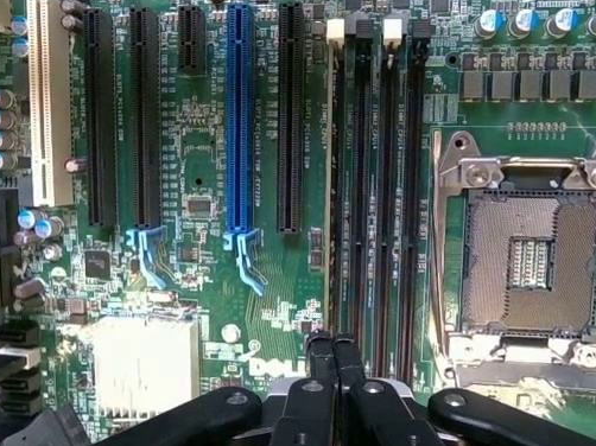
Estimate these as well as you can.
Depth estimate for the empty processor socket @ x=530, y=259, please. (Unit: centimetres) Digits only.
18.3
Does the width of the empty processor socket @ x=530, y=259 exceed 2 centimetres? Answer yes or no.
yes
